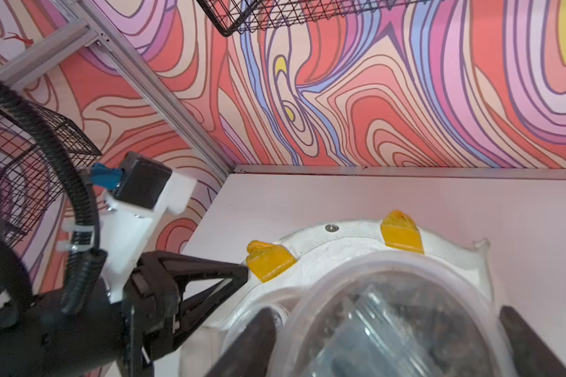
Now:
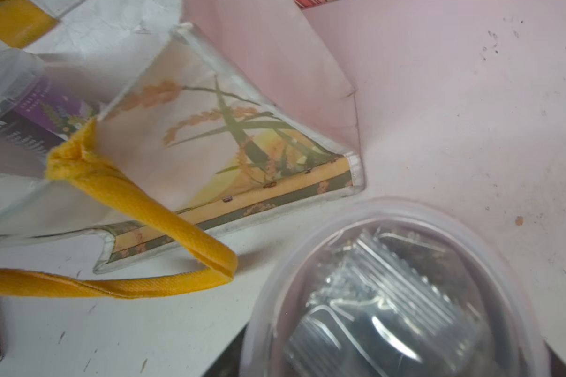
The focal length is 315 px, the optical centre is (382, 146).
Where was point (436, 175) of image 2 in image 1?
out of view
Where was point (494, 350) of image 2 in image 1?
on the gripper
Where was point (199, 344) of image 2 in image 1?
out of view
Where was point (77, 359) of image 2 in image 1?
out of view
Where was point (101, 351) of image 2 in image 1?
out of view
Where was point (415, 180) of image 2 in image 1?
out of view
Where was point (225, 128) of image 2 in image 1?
out of view
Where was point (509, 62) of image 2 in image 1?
out of view
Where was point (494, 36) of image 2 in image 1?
out of view
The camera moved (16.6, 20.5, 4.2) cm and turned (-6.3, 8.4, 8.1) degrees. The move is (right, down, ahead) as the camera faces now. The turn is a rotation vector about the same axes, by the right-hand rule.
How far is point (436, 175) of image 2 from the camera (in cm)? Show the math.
Same point in image 1: out of view, so can't triangulate
Depth by eye ≈ 30.9 cm
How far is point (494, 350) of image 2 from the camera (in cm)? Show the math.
Same point in image 1: it moves with the camera, so can't triangulate
Depth by eye ≈ 7.6 cm
